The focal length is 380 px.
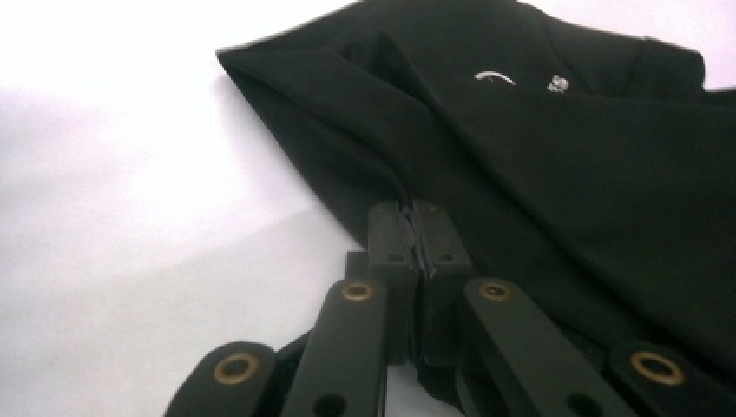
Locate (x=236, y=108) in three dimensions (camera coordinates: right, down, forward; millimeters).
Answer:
(-40, -31, 114)

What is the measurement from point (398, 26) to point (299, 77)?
0.197 feet

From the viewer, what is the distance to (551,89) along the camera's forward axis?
16.2 centimetres

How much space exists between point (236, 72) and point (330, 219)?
0.177 ft

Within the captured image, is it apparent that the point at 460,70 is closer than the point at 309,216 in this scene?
No

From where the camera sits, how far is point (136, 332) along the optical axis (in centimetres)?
9.3

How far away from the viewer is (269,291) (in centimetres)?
10.4

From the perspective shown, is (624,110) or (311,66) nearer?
(311,66)

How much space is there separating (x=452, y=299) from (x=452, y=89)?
9.5 cm

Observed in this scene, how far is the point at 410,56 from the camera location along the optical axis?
14.5 centimetres

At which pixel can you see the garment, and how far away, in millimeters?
(565,148), 139 millimeters

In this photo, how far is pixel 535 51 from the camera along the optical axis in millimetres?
166

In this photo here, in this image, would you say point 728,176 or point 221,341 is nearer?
point 221,341

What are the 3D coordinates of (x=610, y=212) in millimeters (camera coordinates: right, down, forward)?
(79, 1, 122)

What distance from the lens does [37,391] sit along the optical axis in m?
0.084

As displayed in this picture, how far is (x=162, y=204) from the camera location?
10.7cm

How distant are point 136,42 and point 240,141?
0.173 feet

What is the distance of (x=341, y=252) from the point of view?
107mm
